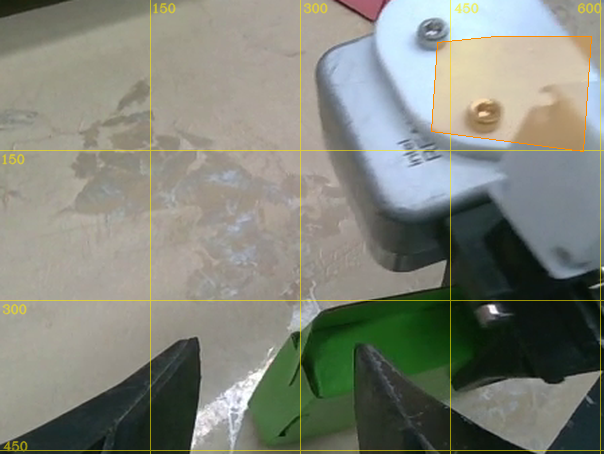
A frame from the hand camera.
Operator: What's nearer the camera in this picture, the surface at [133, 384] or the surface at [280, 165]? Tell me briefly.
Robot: The surface at [133, 384], it seems.
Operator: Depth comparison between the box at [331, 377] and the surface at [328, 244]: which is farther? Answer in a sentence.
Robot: I think the surface at [328, 244].
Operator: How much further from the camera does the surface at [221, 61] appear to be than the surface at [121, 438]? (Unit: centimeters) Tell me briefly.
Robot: Something like 31.6 cm.
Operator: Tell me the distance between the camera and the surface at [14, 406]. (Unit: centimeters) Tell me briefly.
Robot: Roughly 22.7 cm from the viewpoint.
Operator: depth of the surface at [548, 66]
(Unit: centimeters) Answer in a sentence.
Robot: Its depth is about 9.0 cm.
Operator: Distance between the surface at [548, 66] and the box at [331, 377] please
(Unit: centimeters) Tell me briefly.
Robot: Straight line: 12.0 cm.
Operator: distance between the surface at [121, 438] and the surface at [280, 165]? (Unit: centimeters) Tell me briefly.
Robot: Around 27.9 cm.
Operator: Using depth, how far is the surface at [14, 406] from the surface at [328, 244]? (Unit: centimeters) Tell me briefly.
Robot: Best guess: 18.5 cm.
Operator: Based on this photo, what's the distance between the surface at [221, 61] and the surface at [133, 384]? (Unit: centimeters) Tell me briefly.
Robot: Roughly 33.0 cm.
